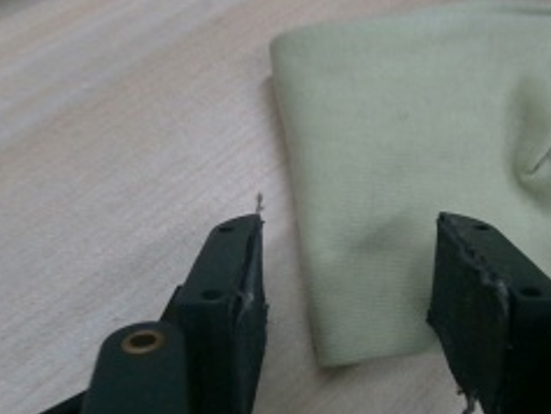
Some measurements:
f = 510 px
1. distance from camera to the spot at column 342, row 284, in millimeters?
98 millimeters or so.
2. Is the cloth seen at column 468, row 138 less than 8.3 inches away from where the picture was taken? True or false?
true
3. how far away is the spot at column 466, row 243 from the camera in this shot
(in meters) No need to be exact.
I'd say 0.08 meters.
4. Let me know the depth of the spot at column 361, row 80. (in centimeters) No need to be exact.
Somewhere near 11 centimeters.
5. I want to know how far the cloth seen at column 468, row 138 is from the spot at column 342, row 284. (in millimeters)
My estimate is 41 millimeters.
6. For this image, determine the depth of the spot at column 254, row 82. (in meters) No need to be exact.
0.13 meters from the camera.
